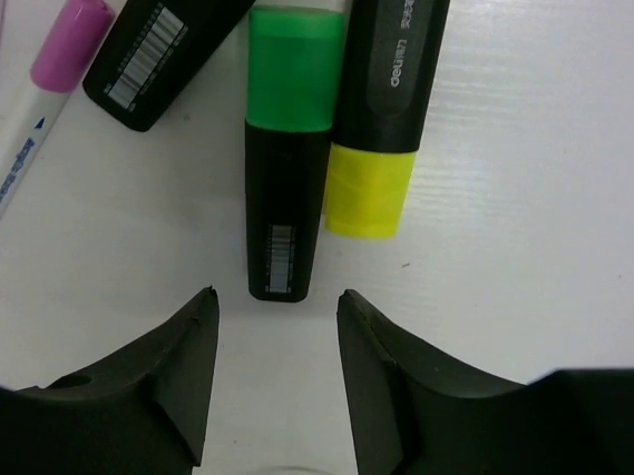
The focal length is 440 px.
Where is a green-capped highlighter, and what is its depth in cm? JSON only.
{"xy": [295, 42], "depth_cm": 11.8}
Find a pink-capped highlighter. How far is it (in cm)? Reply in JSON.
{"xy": [80, 28], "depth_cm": 12.2}
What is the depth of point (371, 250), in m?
0.17
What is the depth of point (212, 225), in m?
0.17
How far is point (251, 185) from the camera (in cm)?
14.5
